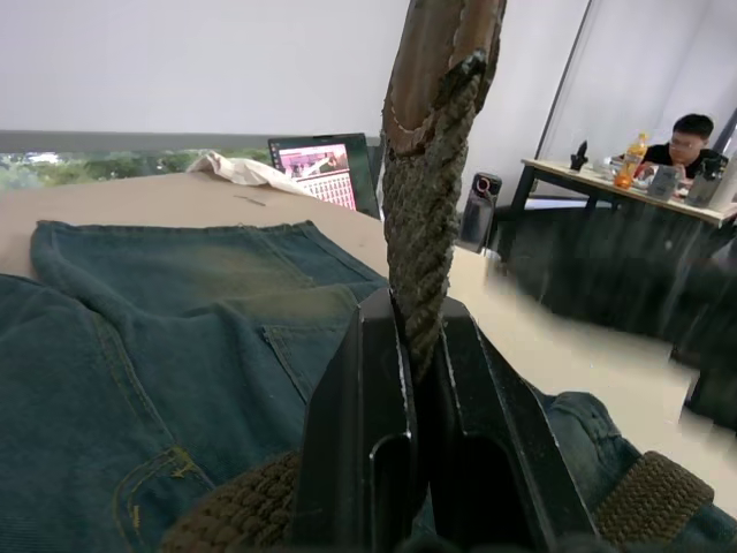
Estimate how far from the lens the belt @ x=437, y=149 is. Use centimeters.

6.7 centimeters.

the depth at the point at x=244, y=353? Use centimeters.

27.8 centimeters.

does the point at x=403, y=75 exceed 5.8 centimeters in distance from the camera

Yes.

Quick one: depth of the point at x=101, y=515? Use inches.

6.8 inches.

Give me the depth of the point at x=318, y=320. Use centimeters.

34.5 centimeters.

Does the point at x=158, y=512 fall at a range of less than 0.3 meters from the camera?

Yes.

